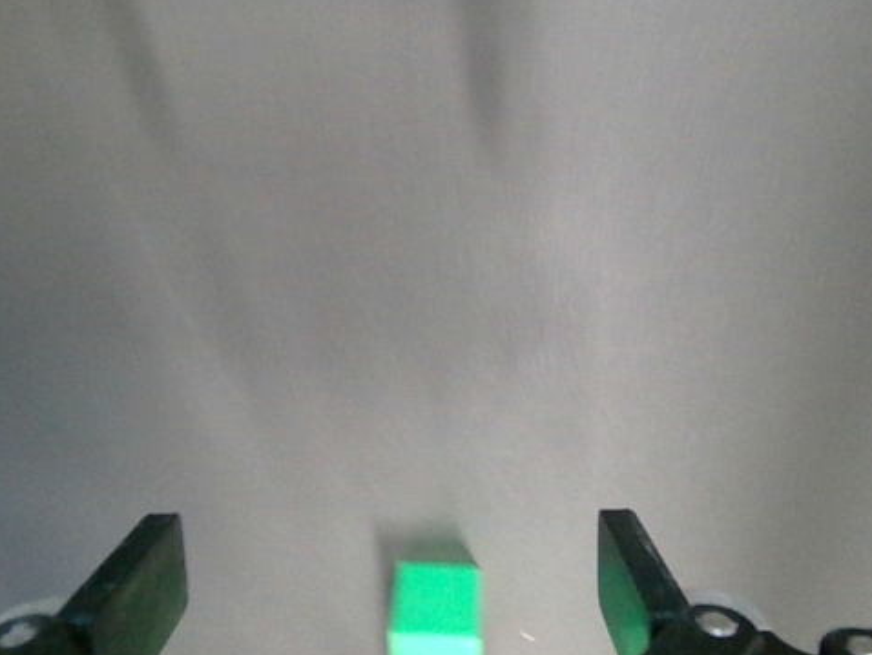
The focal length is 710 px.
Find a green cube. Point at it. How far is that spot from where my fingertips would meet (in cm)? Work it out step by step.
Where the fingertips would meet: at (393, 558), depth ~ 16.4 cm
Green cube: at (435, 634), depth ~ 29.1 cm
Forward = object depth - fingertip depth = 29.1 - 16.4 = 12.7 cm
Right of the fingertips ~ 0.9 cm
Down from the fingertips ~ 8.0 cm
Total distance = sqrt(forward**2 + right**2 + down**2) = sqrt(12.7**2 + 0.9**2 + 8.0**2) = 15.0 cm
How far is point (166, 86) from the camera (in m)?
0.211
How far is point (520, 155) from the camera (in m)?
0.218
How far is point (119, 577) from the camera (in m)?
0.122
